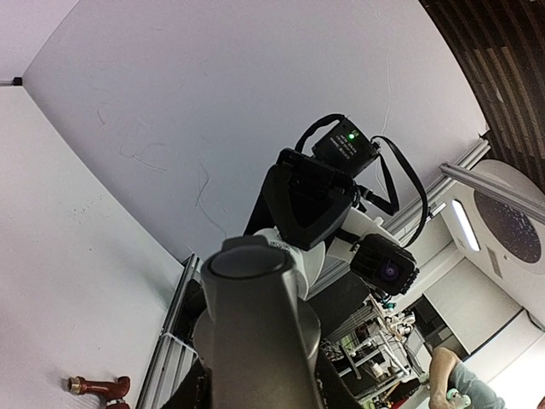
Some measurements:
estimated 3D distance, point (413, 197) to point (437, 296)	209.9 in
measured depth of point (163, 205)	28.7 in
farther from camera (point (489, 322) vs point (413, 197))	Point (489, 322)
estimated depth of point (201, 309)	23.5 in
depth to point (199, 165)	27.9 in
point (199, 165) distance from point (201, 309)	13.6 in
